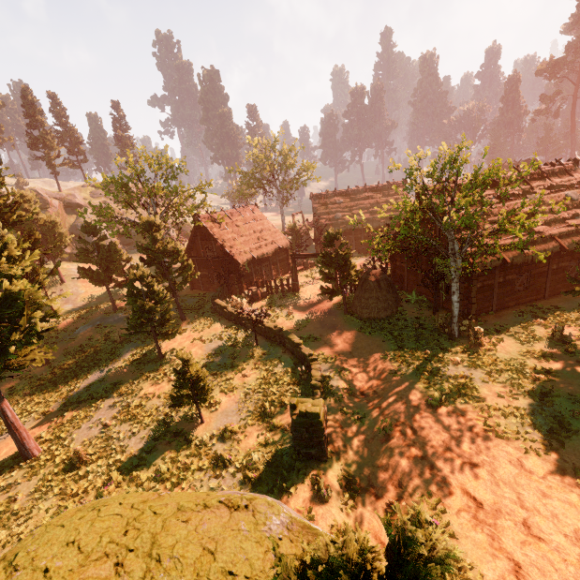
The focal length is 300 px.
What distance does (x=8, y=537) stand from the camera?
9.27m

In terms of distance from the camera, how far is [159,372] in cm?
1774

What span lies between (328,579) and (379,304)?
1921 centimetres

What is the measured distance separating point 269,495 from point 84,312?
30.4 meters

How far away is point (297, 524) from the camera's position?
5.14 m

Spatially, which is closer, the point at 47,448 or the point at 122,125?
the point at 47,448

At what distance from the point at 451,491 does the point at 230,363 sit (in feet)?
41.0

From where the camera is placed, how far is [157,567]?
4.04 meters

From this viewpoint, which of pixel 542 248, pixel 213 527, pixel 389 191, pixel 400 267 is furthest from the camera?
pixel 389 191

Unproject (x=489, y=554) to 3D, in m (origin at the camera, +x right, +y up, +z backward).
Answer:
(4.99, -6.61, -7.50)

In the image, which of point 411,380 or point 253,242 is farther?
point 253,242

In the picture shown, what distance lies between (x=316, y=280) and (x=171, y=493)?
25.8 meters

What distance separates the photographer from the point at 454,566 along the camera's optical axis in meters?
7.37

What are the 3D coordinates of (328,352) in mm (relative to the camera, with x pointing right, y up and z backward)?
(2273, -3738, -17813)

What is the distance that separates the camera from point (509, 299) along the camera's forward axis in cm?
1881

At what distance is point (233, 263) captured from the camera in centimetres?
2788

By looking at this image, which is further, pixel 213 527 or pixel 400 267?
pixel 400 267

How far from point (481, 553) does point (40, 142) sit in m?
73.0

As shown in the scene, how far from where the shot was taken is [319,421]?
32.9ft

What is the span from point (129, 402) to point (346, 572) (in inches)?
649

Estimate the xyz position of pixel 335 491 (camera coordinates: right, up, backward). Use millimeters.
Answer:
(1468, -6466, -9596)

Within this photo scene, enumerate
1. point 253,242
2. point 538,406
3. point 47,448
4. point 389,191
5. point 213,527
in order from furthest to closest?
point 389,191 > point 253,242 > point 47,448 > point 538,406 > point 213,527

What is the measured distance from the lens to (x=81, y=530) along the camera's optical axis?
14.1 ft
